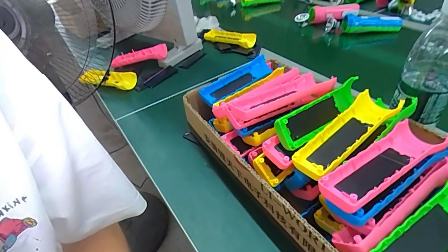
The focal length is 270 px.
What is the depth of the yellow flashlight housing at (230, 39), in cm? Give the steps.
Opposite edges: (203, 36), (256, 41)
True size ≈ 15.0 cm
Size in the image = √((256 - 203)² + (41 - 36)²) = 53 px
Distance = focal length × true size / size in the image = 270 × 15.0 / 53 = 76.4 cm
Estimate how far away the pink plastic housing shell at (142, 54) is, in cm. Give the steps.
Opposite edges: (111, 61), (167, 50)
True size ≈ 14.9 cm
Size in the image = √((167 - 111)² + (61 - 50)²) = 57 px
Distance = focal length × true size / size in the image = 270 × 14.9 / 57 = 70.6 cm
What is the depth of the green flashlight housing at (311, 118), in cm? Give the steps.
Opposite edges: (274, 127), (358, 79)
True size ≈ 12.9 cm
Size in the image = √((358 - 274)² + (127 - 79)²) = 97 px
Distance = focal length × true size / size in the image = 270 × 12.9 / 97 = 35.9 cm
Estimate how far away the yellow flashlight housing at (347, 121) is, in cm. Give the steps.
Opposite edges: (313, 179), (402, 100)
True size ≈ 14.2 cm
Size in the image = √((402 - 313)² + (179 - 100)²) = 119 px
Distance = focal length × true size / size in the image = 270 × 14.2 / 119 = 32.2 cm
